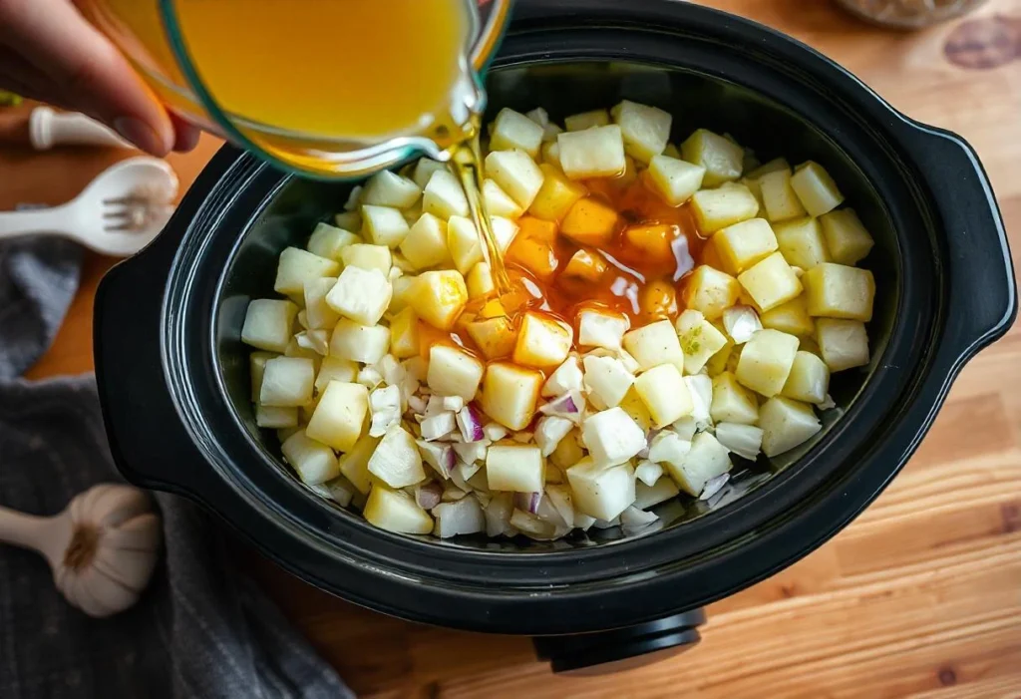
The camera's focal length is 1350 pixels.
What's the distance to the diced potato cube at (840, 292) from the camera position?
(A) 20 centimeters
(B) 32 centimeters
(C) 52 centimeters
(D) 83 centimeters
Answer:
C
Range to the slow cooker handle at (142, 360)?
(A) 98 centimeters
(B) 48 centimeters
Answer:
B
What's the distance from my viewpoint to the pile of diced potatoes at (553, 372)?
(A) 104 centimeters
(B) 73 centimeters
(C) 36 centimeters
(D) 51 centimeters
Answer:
D
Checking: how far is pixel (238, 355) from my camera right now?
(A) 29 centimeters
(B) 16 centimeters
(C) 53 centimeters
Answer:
C
